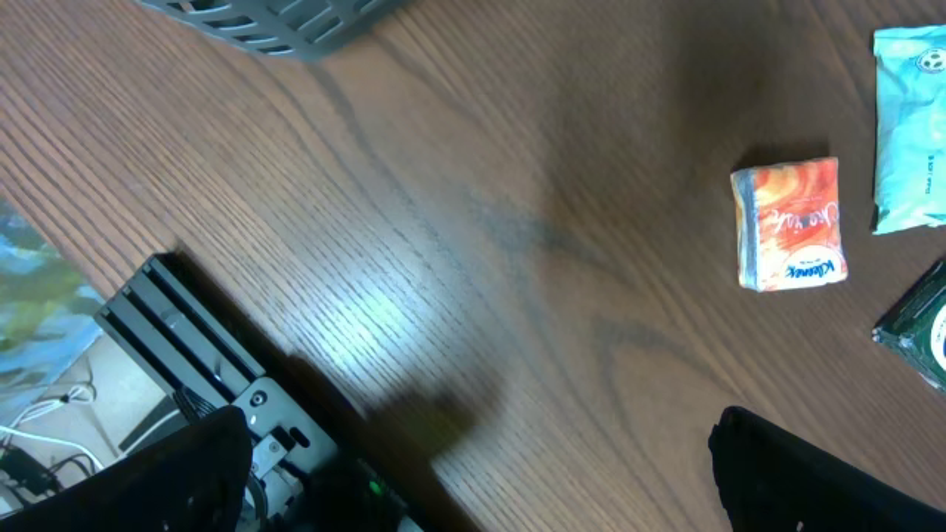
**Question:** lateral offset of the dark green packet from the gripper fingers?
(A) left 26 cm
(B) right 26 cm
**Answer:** B

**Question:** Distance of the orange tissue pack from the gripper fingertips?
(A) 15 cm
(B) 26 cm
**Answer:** B

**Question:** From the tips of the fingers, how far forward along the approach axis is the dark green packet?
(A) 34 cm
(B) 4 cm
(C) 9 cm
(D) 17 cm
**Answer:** D

